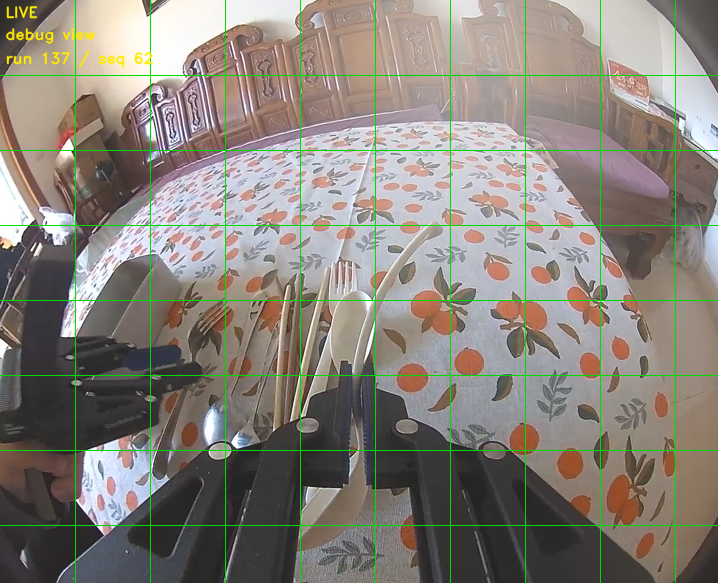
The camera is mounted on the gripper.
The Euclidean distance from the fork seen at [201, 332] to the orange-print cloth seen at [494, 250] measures 0.295m.
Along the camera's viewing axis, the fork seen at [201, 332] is 0.245m out.
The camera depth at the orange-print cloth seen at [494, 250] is 0.241m.
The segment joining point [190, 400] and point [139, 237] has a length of 0.487m.
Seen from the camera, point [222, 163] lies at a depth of 0.639m.
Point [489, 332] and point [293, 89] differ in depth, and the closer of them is point [489, 332].
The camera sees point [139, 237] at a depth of 0.472m.
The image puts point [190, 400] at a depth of 0.196m.
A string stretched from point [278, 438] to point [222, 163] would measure 0.775m.
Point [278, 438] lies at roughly 0.069m from the camera.
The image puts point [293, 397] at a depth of 0.184m.
